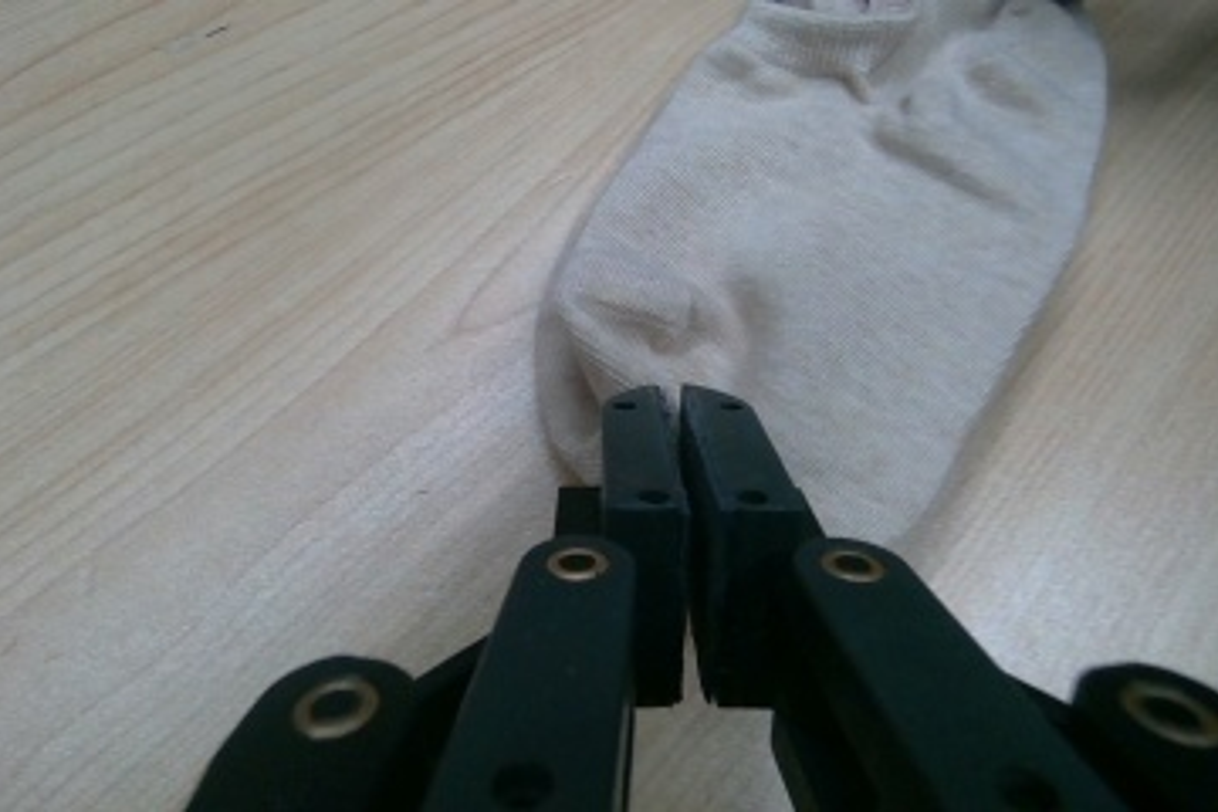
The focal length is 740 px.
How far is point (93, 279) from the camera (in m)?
0.144
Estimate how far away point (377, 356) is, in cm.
13.9
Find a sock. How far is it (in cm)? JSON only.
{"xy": [817, 258], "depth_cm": 14.1}
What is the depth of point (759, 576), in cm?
7.5
